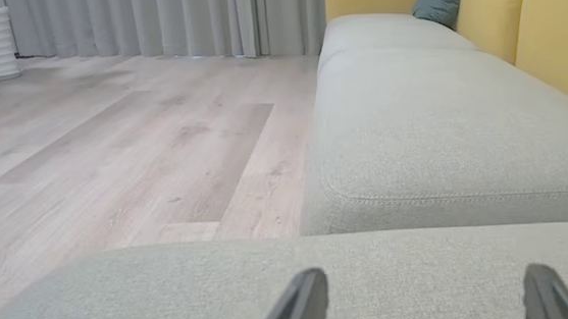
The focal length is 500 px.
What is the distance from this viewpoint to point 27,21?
3.952 meters

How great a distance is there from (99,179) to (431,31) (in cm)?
131.0

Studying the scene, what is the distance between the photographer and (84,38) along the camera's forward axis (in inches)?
155.65

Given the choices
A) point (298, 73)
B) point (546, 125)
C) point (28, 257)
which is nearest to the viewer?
point (546, 125)

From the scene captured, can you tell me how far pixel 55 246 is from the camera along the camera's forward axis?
1308 mm

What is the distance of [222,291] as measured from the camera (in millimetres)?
384

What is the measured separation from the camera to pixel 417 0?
8.868ft

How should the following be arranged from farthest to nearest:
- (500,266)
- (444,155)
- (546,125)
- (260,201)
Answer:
(260,201) → (546,125) → (444,155) → (500,266)

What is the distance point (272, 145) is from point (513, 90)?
1.055m

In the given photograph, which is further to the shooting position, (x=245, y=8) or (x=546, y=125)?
(x=245, y=8)

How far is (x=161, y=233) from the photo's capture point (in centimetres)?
130.9

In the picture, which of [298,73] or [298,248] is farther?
[298,73]

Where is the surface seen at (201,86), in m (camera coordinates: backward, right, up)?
(-2.905, -0.407, 0.372)

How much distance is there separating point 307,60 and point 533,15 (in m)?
2.222

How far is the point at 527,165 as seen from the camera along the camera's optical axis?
622 millimetres

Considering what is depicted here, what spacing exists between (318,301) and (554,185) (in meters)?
0.598

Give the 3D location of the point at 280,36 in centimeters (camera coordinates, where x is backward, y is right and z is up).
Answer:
(-380.2, 0.2, 85.7)

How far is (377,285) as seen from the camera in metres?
0.357

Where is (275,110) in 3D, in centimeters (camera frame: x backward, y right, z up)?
(-236.2, -2.5, 21.2)

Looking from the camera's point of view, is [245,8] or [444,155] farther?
[245,8]

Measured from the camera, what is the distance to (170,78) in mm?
3133

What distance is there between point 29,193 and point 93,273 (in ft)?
4.302

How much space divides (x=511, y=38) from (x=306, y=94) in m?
1.225
